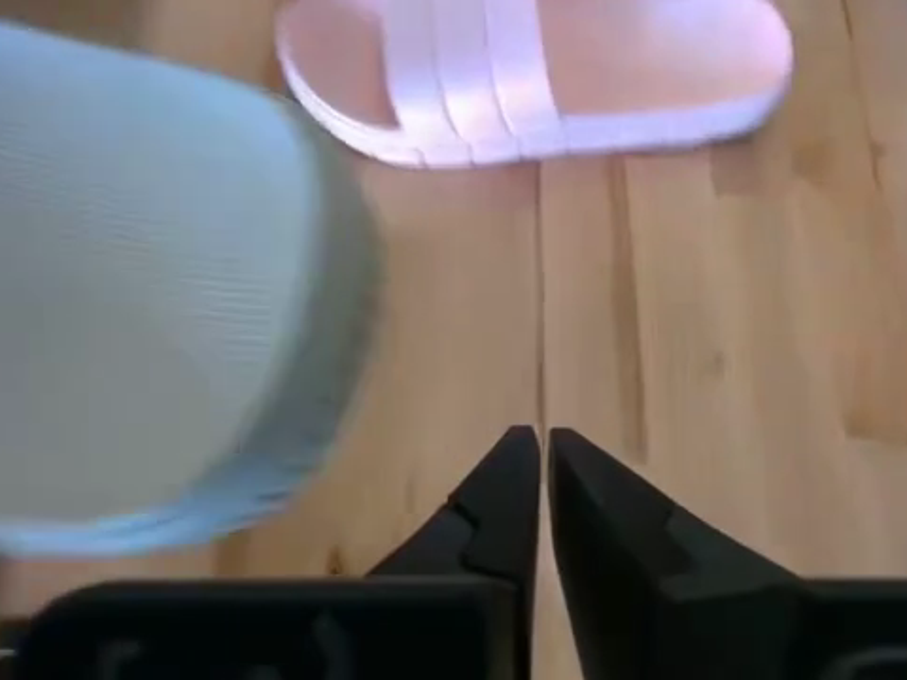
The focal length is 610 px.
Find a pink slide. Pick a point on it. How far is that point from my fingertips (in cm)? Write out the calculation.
Where the fingertips would meet: at (543, 452), depth ≈ 11.0 cm
Pink slide: at (454, 84), depth ≈ 26.6 cm
Forward = object depth − fingertip depth = 26.6 − 11.0 = 15.6 cm
Right of the fingertips ≈ -2.4 cm
Down from the fingertips ≈ -13.3 cm
Straight-line distance = √(forward² + right² + down²) = √(15.6² + (-2.4)² + (-13.3)²) = 20.6 cm
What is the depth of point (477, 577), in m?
0.057
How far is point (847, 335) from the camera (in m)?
0.284
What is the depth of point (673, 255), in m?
0.293
